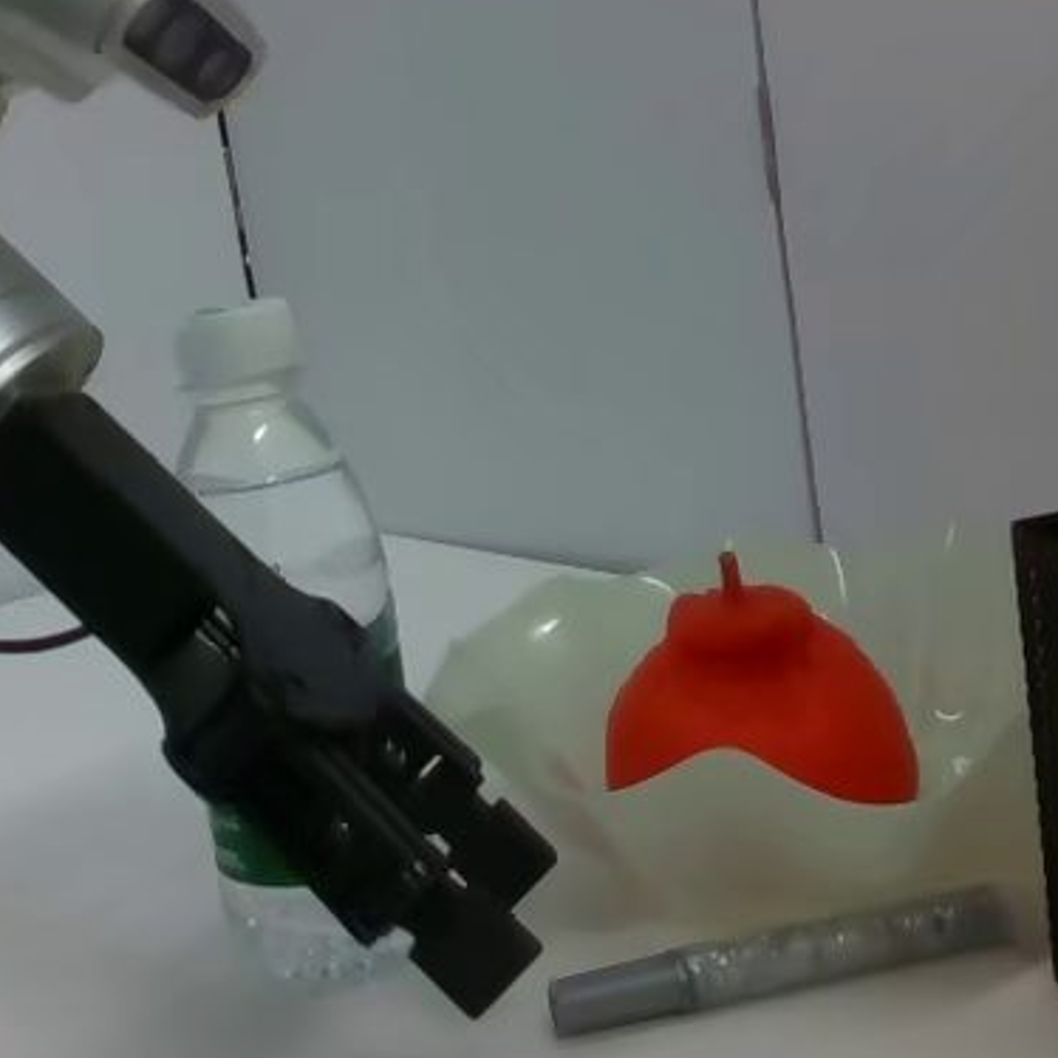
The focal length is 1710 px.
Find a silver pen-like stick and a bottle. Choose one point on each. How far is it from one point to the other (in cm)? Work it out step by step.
Silver pen-like stick: at (787, 966), depth ≈ 41.4 cm
Bottle: at (323, 536), depth ≈ 43.8 cm
Gap in the image plane ≈ 15.1 cm
Depth gap = 43.8 - 41.4 = 2.4 cm
Distance = sqrt(gap in the image plane^2 + depth gap^2) = sqrt(15.1^2 + 2.4^2) = 15.3 cm
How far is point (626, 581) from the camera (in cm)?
58.2
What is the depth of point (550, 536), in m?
0.839
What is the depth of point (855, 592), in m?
0.569
